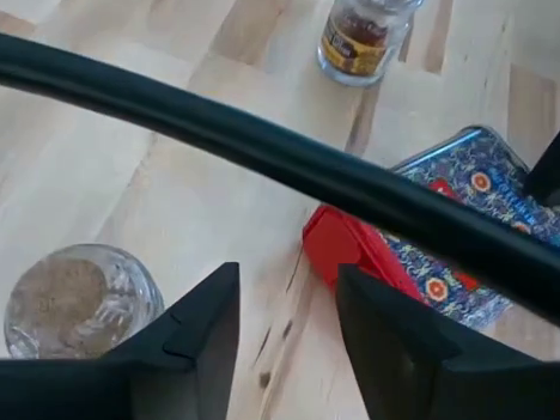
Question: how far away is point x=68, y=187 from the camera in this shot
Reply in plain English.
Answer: The range from the camera to point x=68, y=187 is 169 mm.

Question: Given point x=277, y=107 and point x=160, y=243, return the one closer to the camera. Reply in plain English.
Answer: Out of point x=277, y=107 and point x=160, y=243, closest to the camera is point x=160, y=243.

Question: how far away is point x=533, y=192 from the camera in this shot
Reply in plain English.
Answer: The distance between the camera and point x=533, y=192 comes out to 150 mm.

